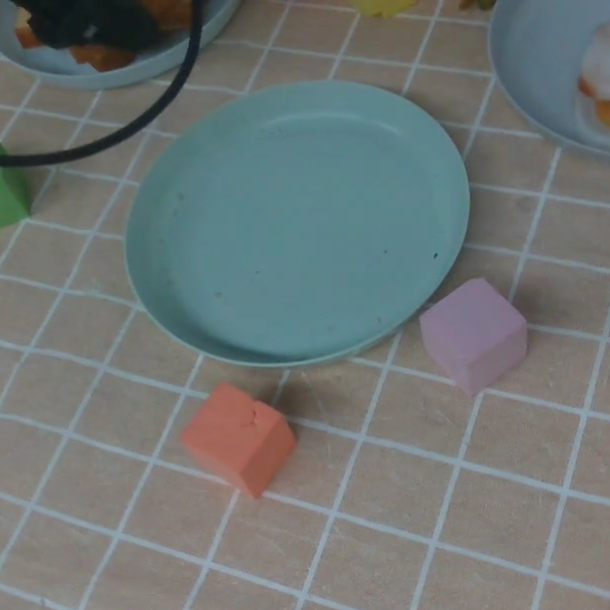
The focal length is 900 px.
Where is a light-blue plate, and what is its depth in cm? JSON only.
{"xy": [297, 222], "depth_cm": 50.0}
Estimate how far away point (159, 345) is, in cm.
48.0
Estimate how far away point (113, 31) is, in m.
0.556
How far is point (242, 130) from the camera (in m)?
0.534
